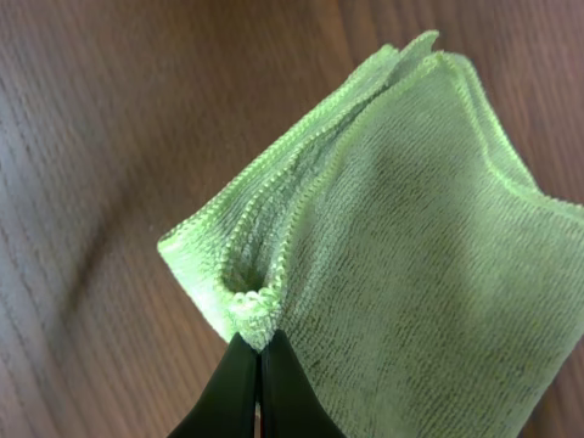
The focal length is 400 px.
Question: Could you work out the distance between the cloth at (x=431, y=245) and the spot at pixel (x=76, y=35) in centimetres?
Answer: The vector from the cloth at (x=431, y=245) to the spot at pixel (x=76, y=35) has a length of 16cm.

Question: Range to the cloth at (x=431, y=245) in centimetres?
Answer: From the viewpoint of this photo, the cloth at (x=431, y=245) is 18cm away.

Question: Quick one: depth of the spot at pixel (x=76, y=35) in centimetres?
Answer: The camera sees the spot at pixel (x=76, y=35) at a depth of 14cm.

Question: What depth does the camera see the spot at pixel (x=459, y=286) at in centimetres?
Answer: The camera is separated from the spot at pixel (x=459, y=286) by 18cm.

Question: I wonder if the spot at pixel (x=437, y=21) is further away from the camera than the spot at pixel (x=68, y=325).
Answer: yes

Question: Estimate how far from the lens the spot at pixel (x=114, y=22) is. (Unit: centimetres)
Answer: The picture puts the spot at pixel (x=114, y=22) at a depth of 14cm.

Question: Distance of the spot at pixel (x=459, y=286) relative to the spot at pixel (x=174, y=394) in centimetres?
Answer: The straight-line distance between the spot at pixel (x=174, y=394) and the spot at pixel (x=459, y=286) is 13cm.

